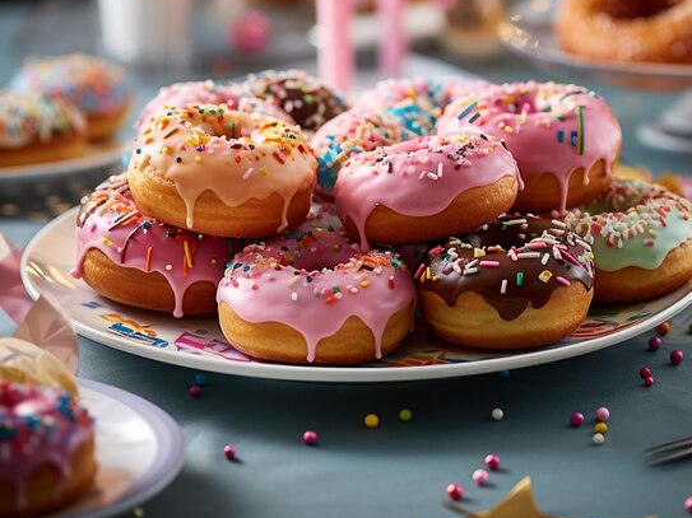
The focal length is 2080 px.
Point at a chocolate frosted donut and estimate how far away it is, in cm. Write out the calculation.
Position in the image: (507, 284)
Opposite edges: (419, 297), (593, 271)
Size in the image = √((593 - 419)² + (297 - 271)²) = 176 px
Real size ≈ 7.2 cm
Depth = focal length × real size / size in the image = 2080 × 7.2 / 176 = 85.1 cm
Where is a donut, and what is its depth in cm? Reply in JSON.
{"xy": [659, 9], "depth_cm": 127.2}
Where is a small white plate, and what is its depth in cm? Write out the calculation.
Position in the image: (399, 363)
Opposite edges: (27, 287), (684, 307)
Size in the image = √((684 - 27)² + (307 - 287)²) = 657 px
Real size ≈ 27.5 cm
Depth = focal length × real size / size in the image = 2080 × 27.5 / 657 = 87.1 cm
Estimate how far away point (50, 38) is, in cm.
145.1
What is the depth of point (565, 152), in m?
0.909
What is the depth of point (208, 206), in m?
0.866
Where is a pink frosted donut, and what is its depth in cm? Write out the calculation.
Position in the image: (316, 299)
Opposite edges: (217, 297), (413, 302)
Size in the image = √((413 - 217)² + (302 - 297)²) = 196 px
Real size ≈ 7.9 cm
Depth = focal length × real size / size in the image = 2080 × 7.9 / 196 = 83.8 cm
